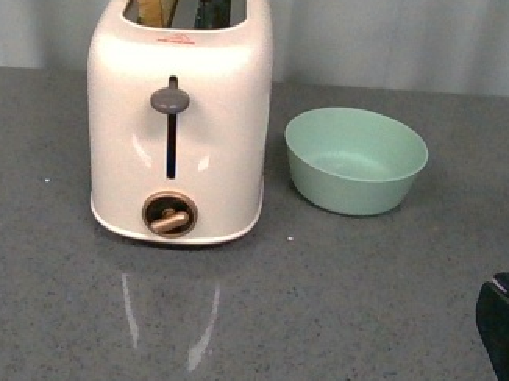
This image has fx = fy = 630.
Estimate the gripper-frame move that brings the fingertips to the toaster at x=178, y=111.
Left by 0.003 m, down by 0.095 m, forward by 0.267 m

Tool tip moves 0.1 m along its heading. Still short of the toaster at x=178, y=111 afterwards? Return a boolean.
True

